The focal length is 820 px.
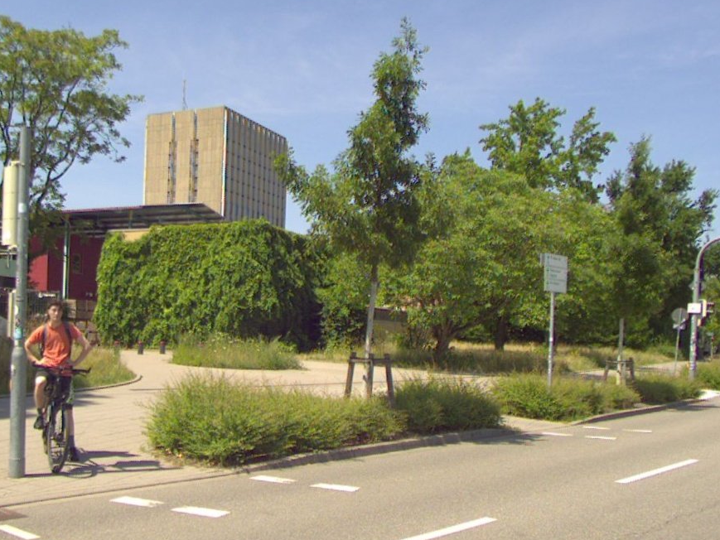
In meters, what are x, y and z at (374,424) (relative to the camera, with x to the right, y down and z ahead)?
(0.20, 2.16, 12.06)

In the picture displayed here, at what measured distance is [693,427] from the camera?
666 inches

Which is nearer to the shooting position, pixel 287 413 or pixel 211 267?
pixel 287 413

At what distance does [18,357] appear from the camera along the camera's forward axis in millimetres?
7878

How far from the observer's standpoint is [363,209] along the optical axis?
1203cm

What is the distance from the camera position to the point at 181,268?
38158mm

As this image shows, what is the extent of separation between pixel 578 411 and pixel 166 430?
10910mm

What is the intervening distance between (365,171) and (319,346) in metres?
28.7

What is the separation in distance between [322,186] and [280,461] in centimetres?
382

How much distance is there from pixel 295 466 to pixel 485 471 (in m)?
2.24

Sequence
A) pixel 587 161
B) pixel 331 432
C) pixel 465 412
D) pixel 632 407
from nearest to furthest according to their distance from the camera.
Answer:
pixel 331 432 < pixel 465 412 < pixel 632 407 < pixel 587 161

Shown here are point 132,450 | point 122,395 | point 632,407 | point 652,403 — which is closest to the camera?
point 132,450

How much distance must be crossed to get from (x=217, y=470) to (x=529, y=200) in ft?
97.2

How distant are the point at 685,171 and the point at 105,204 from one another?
5865 centimetres

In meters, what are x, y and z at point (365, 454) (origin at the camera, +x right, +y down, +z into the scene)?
(0.06, 2.33, 10.87)

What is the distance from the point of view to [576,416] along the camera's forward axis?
1773 centimetres

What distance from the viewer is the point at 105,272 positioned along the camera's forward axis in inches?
1517

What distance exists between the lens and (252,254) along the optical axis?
1447 inches

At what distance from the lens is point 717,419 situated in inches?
752

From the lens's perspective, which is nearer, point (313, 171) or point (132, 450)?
point (132, 450)

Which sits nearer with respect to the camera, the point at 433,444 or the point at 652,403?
the point at 433,444

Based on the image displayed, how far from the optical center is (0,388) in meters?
14.2

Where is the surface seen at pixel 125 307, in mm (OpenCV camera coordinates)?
(-11213, 1645, 38242)
